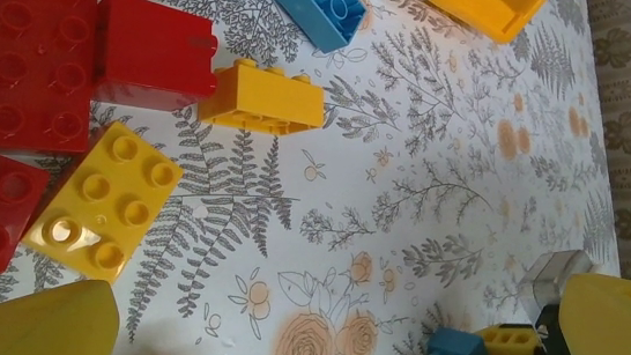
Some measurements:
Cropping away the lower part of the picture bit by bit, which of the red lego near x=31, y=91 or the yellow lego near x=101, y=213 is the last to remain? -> The red lego
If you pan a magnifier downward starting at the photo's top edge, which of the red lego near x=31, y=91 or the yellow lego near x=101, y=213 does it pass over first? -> The red lego
